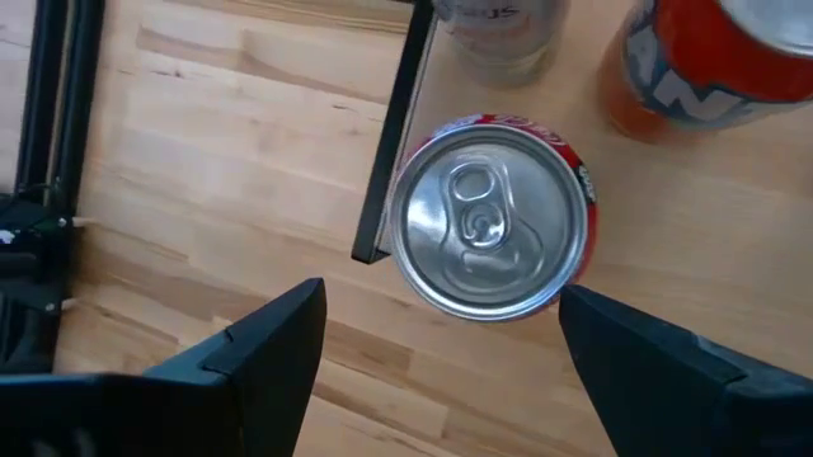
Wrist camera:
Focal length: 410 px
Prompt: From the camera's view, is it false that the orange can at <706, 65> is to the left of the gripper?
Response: yes

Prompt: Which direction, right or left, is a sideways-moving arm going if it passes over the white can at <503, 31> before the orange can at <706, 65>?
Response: right

